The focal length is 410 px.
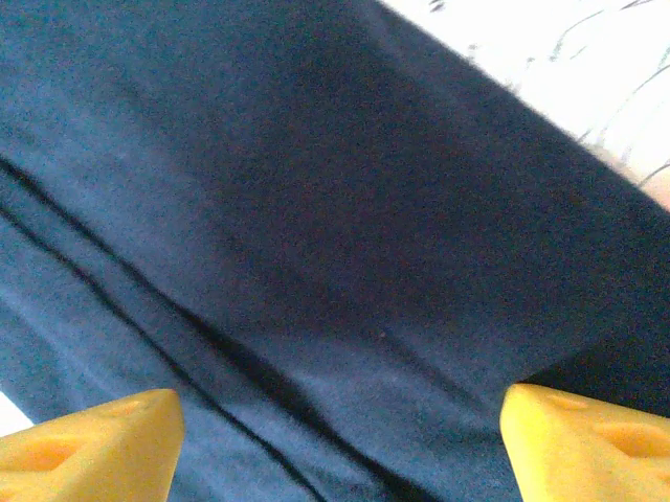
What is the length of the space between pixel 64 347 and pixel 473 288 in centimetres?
12.7

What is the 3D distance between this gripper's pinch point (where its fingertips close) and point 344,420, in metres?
0.017

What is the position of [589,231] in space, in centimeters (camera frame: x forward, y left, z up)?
(8.0, -5.0, 0.4)

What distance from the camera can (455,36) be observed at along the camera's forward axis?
78 millimetres

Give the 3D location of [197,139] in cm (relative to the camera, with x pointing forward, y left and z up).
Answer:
(9.9, 3.4, 2.7)

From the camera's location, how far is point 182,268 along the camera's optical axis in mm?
109

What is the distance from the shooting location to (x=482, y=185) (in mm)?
83

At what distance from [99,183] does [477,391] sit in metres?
0.111

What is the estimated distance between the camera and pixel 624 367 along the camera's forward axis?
0.276ft

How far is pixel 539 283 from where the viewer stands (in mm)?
85

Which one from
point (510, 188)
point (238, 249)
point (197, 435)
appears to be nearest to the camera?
point (510, 188)

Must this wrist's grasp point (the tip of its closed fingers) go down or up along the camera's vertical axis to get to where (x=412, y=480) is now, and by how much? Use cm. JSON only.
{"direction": "down", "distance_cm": 2.5}

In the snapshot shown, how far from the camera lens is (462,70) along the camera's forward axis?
7.9cm

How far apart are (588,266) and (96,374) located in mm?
139

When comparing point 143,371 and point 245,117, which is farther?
point 143,371

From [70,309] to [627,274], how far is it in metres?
0.146

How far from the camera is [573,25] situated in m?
0.072

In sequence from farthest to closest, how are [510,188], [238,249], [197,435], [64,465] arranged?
[197,435]
[238,249]
[510,188]
[64,465]

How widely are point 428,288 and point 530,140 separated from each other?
0.120 feet

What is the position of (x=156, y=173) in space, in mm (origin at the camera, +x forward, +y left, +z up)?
(103, 46, 20)

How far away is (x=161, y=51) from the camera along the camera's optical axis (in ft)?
0.316

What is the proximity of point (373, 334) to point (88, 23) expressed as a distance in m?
0.103

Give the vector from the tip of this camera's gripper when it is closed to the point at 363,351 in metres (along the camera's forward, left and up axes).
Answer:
(0.006, -0.005, 0.011)

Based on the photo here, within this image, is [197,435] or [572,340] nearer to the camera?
[572,340]

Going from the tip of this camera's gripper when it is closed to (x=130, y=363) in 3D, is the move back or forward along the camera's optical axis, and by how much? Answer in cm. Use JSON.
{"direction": "forward", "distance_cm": 2.9}

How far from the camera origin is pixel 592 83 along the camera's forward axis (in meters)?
0.073
